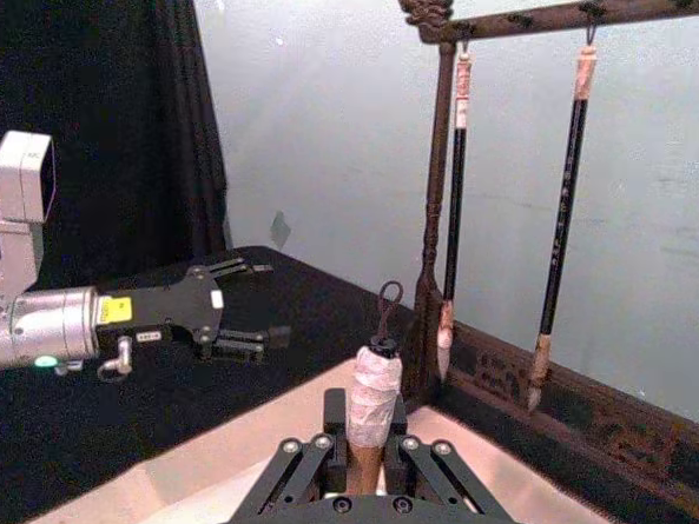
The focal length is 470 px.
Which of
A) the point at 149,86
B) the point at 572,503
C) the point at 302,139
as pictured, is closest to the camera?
the point at 572,503

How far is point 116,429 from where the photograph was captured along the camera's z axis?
1.454ft

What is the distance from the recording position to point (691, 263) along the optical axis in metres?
0.396

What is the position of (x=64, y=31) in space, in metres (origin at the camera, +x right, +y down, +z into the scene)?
(-0.491, -0.398, 0.777)

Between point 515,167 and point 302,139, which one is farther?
point 302,139

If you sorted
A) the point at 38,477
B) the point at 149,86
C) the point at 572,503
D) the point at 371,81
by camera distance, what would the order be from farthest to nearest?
the point at 149,86 → the point at 371,81 → the point at 38,477 → the point at 572,503

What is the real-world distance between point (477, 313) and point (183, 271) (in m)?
0.519

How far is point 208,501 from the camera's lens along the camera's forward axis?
1.194 ft

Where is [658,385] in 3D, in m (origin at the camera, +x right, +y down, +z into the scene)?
(0.293, 0.117, 0.443)

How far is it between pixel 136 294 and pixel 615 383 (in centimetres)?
46.5

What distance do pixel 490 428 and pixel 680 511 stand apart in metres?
0.144

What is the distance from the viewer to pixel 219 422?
17.53 inches

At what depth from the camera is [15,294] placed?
31.5 cm

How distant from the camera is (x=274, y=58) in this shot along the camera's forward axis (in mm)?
752

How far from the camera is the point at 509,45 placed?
1.512ft

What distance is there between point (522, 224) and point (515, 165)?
0.210 ft

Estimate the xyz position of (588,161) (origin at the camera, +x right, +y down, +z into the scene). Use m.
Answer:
(0.224, -0.094, 0.435)

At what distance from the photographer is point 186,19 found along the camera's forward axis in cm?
88.2

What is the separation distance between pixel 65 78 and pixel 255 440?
29.05 inches

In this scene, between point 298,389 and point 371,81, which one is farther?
point 371,81

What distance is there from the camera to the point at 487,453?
400mm

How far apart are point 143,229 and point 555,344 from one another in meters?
0.795

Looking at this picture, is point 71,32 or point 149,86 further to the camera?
point 149,86
